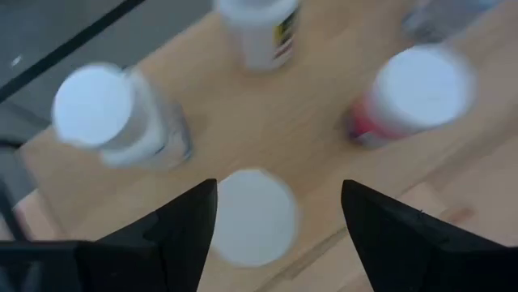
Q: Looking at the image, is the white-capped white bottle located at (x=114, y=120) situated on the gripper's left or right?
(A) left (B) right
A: A
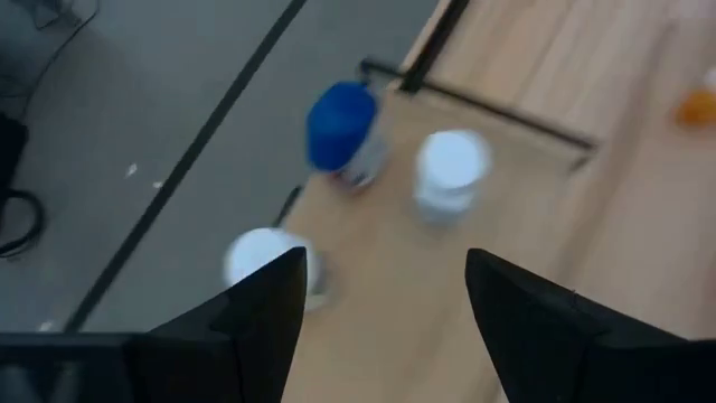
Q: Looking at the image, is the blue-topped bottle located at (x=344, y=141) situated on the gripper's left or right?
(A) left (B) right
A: A
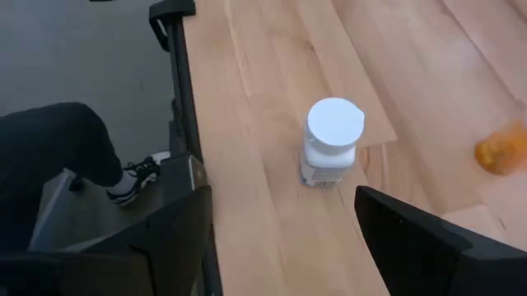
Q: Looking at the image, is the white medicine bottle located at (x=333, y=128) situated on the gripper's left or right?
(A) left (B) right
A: B
